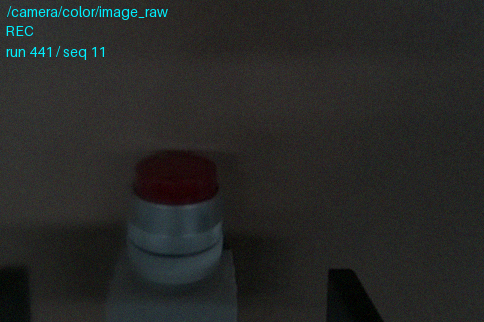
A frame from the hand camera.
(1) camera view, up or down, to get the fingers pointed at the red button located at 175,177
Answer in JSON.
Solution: {"answer": "up"}
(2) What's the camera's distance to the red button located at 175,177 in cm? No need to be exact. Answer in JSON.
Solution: {"answer_cm": 14}
